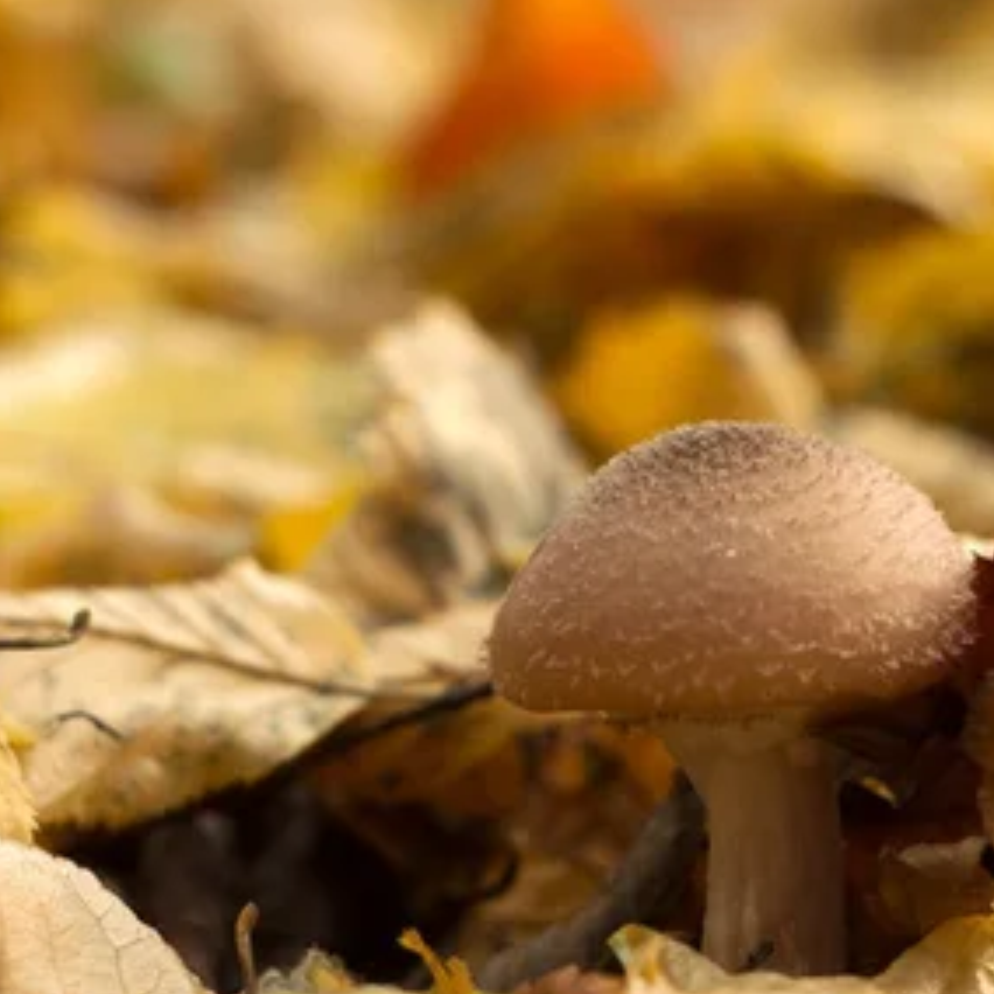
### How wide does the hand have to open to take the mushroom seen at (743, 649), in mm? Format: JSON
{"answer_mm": 43}

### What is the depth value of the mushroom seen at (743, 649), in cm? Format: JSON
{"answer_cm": 34.9}

